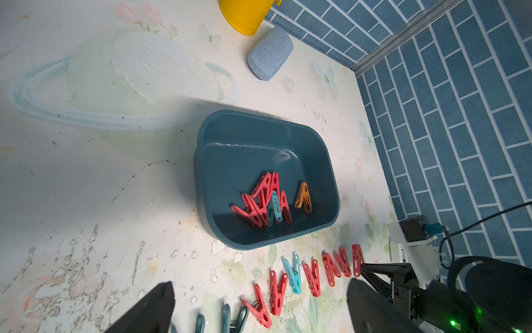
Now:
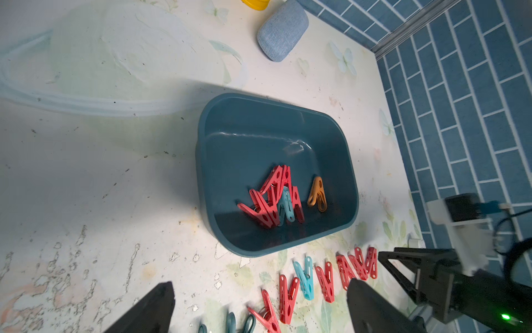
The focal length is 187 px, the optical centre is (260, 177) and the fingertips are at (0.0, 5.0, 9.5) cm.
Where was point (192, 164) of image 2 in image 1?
[191, 171]
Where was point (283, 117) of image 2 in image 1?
[271, 130]
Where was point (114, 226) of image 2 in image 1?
[121, 226]
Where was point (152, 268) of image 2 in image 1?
[155, 263]
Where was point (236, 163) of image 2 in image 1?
[230, 170]
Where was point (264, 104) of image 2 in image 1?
[255, 119]
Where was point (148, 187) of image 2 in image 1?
[152, 191]
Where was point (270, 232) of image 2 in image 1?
[260, 230]
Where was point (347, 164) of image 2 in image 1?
[329, 172]
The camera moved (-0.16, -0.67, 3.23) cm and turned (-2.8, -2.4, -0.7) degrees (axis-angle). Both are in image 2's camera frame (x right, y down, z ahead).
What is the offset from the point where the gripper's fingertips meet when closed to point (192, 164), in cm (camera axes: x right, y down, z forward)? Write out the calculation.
In image 1: (191, 171)
Lens distortion: small
Corrected for the turn = (191, 171) rotated by (2.8, 2.4, 0.7) degrees = (200, 161)
Shift in x = 200 - 192 = 8 px, too small to triangulate
Depth ~ 23.2 cm
Right of the camera = (x - centre x) * depth / focal length = (192 - 260) * 23.2 / 187 = -8.4 cm
Down from the camera = (y - centre y) * depth / focal length = (164 - 177) * 23.2 / 187 = -1.6 cm
Offset = (right, down, depth) - fingertips = (-8.4, -1.6, 23.2) - (0.0, 5.0, 9.5) = (-8.4, -6.6, 13.7) cm
Between the fingers? no
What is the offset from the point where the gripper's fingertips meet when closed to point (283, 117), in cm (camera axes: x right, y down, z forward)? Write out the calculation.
In image 1: (271, 130)
Lens distortion: small
Corrected for the turn = (271, 130) rotated by (2.8, 2.4, 0.7) degrees = (280, 120)
Shift in x = 280 - 283 = -3 px, too small to triangulate
Depth ~ 26.9 cm
Right of the camera ~ 3.3 cm
Down from the camera ~ -8.1 cm
Offset = (right, down, depth) - fingertips = (3.3, -8.1, 26.9) - (0.0, 5.0, 9.5) = (3.3, -13.1, 17.4) cm
Between the fingers? no
